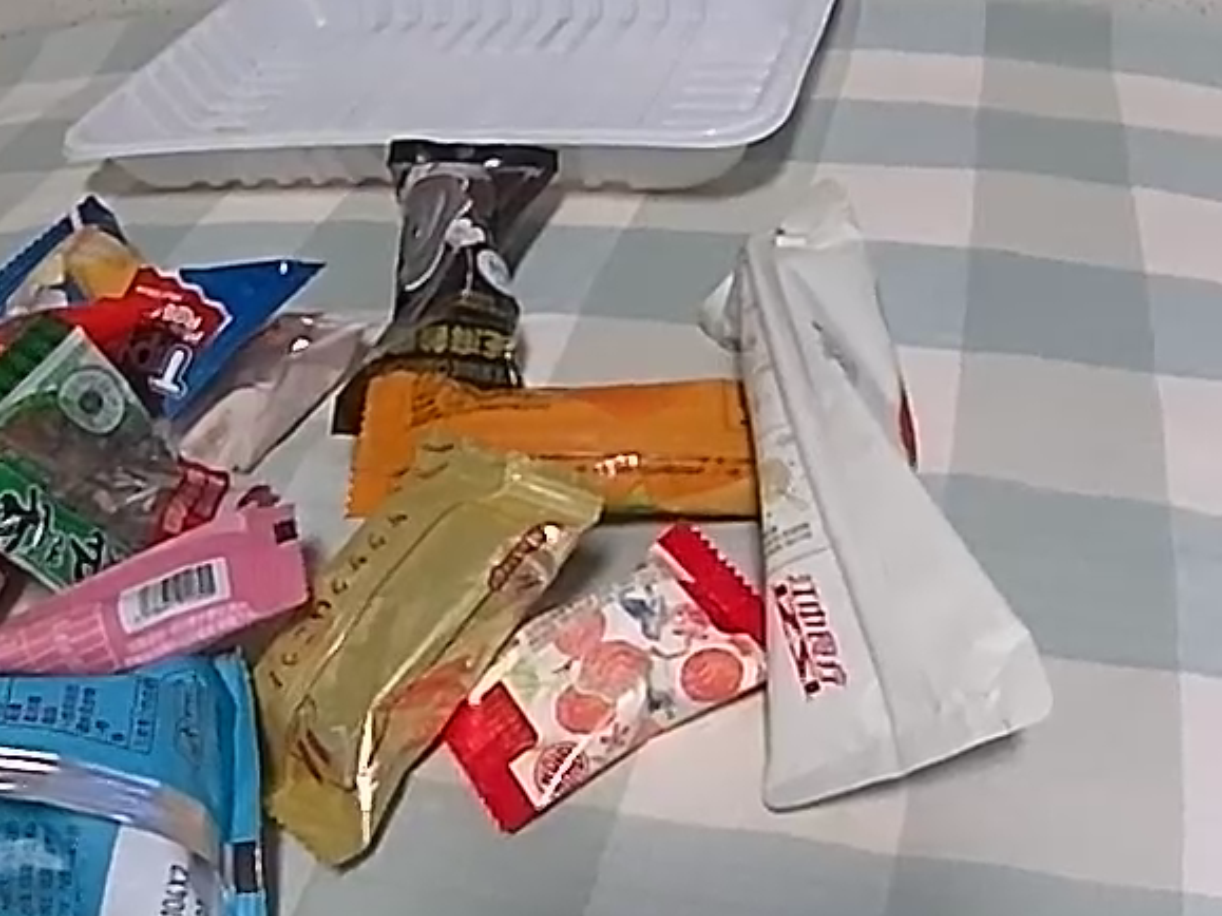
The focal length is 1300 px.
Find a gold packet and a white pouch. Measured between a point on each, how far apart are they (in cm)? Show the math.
Gold packet: at (435, 579), depth ≈ 25.3 cm
White pouch: at (906, 663), depth ≈ 23.1 cm
Offset in the image plane ≈ 8.9 cm
Depth offset = 25.3 − 23.1 = 2.2 cm
Straight-line distance = √(offset in the image plane² + depth offset²) = √(8.9² + 2.2²) = 9.2 cm
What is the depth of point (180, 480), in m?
0.30
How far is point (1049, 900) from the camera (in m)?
0.21
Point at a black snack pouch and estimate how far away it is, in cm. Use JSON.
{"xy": [461, 197], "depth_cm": 35.2}
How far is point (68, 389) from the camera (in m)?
0.28
